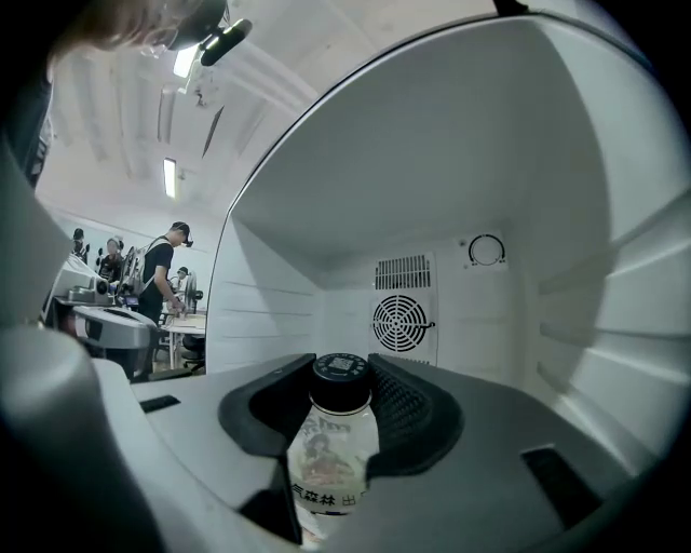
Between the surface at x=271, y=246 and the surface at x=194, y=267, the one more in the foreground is the surface at x=271, y=246.
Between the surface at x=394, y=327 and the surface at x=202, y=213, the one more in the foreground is the surface at x=394, y=327.
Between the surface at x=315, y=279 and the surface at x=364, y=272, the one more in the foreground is the surface at x=364, y=272.
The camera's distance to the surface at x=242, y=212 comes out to 0.21 metres.
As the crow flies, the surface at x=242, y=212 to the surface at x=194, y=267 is 4.03 metres.
